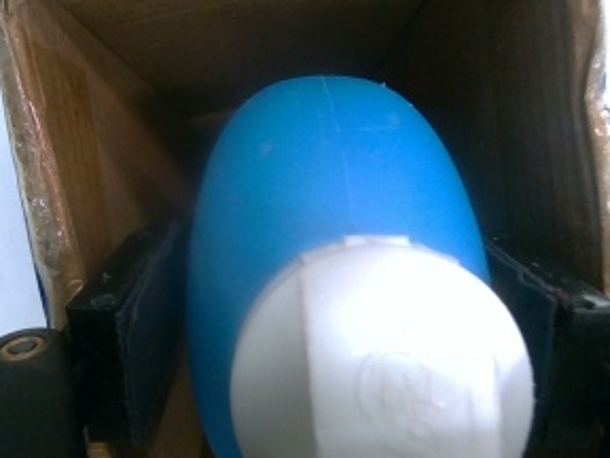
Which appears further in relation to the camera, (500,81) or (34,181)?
(500,81)

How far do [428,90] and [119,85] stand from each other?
85 mm

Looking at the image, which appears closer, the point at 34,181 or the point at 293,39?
the point at 34,181

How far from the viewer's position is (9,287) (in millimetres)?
237

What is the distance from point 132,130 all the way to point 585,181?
0.351 ft

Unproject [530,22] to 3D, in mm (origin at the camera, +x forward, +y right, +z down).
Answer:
(89, 42, -39)

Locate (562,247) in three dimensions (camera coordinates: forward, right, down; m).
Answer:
(0.079, 0.042, 0.003)

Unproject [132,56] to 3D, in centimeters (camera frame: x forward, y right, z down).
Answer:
(12.4, -4.8, -4.8)

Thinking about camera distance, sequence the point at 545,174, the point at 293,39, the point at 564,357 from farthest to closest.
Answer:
1. the point at 293,39
2. the point at 545,174
3. the point at 564,357

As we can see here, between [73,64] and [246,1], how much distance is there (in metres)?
0.043

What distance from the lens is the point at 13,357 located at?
6.0 centimetres

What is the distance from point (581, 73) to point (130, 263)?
82 mm

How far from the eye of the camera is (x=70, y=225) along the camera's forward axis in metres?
0.079

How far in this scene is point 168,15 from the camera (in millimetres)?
106

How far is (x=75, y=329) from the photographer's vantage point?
6.4cm

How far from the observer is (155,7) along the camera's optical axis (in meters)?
0.100

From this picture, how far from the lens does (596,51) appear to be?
3.05 inches

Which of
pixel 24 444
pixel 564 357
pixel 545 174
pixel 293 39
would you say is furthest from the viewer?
pixel 293 39

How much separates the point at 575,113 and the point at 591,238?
0.85 inches

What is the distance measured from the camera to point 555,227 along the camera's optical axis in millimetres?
79

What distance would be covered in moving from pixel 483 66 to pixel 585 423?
7.4 centimetres

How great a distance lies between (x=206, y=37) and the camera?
0.407 ft

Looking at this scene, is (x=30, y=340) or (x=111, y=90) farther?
(x=111, y=90)
